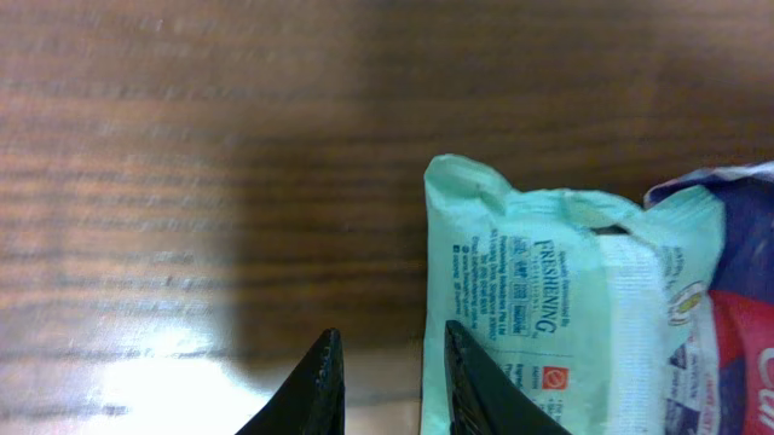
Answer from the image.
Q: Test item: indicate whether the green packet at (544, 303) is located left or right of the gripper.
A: Right, no doubt.
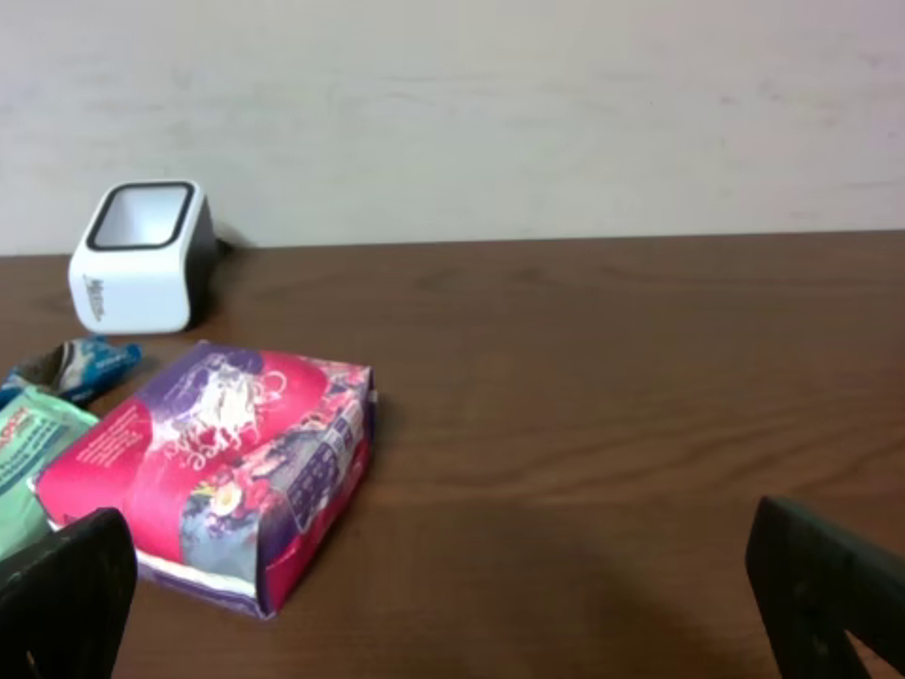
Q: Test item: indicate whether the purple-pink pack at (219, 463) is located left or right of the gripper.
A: Left, no doubt.
